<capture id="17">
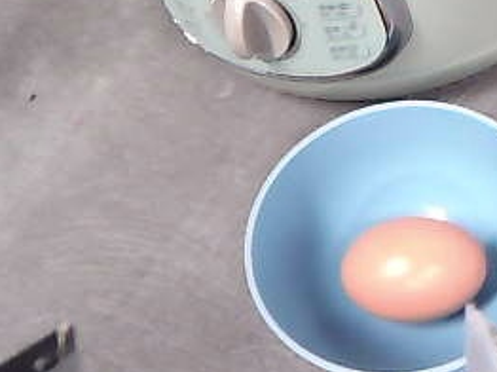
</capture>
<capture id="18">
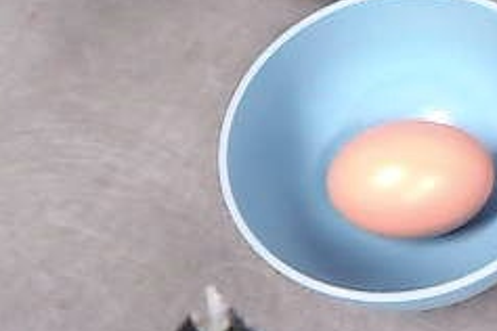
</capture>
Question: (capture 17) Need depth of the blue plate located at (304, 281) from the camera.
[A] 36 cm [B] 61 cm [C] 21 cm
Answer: A

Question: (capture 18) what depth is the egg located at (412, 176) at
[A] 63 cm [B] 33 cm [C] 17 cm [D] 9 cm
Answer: B

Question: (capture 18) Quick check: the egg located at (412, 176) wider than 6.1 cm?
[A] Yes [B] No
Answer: B

